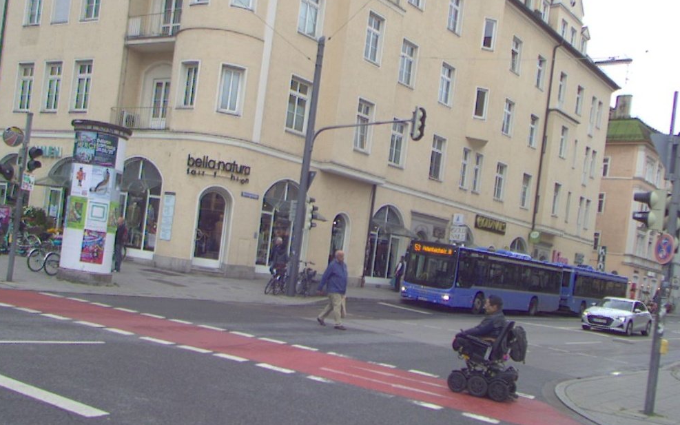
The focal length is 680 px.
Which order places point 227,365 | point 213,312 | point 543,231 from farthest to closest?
point 543,231 → point 213,312 → point 227,365

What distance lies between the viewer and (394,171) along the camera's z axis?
33782 mm

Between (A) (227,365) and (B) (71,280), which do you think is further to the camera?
(B) (71,280)

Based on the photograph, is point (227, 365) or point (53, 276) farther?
point (53, 276)

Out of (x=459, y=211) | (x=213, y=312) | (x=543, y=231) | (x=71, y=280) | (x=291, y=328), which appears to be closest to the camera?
(x=291, y=328)

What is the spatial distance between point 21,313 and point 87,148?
7958 mm

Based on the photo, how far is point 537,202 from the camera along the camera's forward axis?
4687 cm

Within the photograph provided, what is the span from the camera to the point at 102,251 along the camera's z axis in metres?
17.9

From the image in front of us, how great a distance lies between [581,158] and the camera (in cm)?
5241

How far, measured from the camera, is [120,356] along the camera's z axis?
326 inches

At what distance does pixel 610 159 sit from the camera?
215ft

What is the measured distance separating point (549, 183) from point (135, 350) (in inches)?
1637

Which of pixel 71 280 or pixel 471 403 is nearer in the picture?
pixel 471 403

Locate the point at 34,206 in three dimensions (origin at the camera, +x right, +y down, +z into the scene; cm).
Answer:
(-1370, -23, 2993)

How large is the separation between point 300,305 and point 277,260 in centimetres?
386

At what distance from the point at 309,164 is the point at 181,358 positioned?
15210 mm

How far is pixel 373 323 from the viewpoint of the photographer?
18142 mm

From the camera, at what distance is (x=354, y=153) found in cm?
3028

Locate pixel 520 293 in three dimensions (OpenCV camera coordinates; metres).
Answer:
(8.75, 3.80, 33.33)

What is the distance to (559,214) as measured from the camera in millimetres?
48508

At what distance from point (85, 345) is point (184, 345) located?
154cm

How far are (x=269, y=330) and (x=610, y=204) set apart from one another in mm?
58607

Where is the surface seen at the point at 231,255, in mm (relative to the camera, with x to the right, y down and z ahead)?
(-4157, 1595, 25708)
